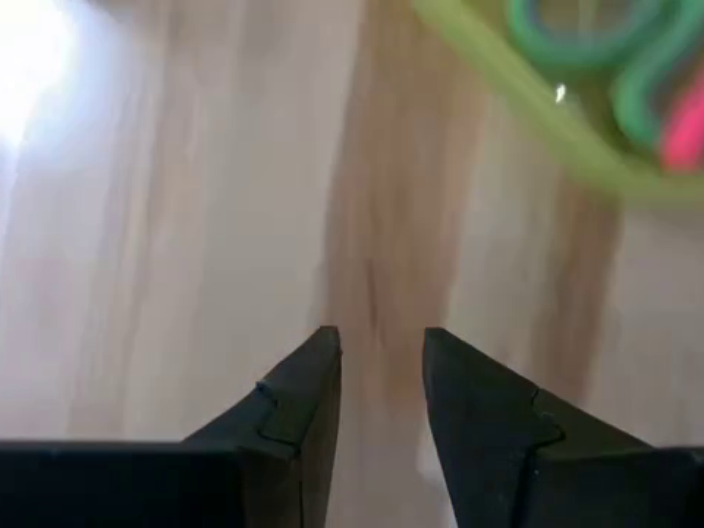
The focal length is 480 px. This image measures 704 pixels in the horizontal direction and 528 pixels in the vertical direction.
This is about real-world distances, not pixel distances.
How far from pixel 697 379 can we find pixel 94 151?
23.0cm

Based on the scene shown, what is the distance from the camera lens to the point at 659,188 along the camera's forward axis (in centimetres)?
14.0

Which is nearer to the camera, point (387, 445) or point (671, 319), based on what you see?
point (671, 319)

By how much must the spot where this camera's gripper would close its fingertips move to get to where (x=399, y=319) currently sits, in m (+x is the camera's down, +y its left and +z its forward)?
(-0.001, -0.007, 0.051)

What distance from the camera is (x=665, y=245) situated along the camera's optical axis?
14.1cm

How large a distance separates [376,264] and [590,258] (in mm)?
67

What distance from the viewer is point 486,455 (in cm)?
7.0

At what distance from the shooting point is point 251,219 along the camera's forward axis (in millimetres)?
176

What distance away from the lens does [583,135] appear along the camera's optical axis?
0.145m

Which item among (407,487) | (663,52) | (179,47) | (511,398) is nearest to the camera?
(511,398)

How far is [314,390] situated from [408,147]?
0.109m

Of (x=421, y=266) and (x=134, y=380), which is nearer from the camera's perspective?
(x=421, y=266)

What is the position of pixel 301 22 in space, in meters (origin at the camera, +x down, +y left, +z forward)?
(-0.088, 0.018, 0.173)

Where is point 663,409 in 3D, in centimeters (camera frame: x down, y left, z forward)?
(4.3, -9.3, 14.0)

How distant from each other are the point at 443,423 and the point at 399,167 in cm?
9.6

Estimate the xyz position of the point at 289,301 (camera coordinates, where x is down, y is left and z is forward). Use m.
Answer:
(0.014, 0.023, 0.172)

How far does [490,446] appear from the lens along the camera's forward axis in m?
0.069

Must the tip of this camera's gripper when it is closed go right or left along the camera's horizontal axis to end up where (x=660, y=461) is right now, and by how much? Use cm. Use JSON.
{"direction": "right", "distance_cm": 1.6}

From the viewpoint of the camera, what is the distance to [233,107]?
180 mm

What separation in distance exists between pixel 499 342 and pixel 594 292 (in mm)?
32

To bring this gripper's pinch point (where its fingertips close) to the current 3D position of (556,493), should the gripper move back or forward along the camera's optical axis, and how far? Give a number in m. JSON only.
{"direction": "back", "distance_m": 0.056}

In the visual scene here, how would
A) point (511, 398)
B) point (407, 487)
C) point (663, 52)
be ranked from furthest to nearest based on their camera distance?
point (407, 487) → point (663, 52) → point (511, 398)

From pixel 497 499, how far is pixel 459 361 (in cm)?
2.4

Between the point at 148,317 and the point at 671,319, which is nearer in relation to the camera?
the point at 671,319

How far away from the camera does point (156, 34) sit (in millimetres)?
189

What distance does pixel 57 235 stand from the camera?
0.200 metres

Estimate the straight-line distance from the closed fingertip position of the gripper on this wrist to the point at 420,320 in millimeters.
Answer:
51
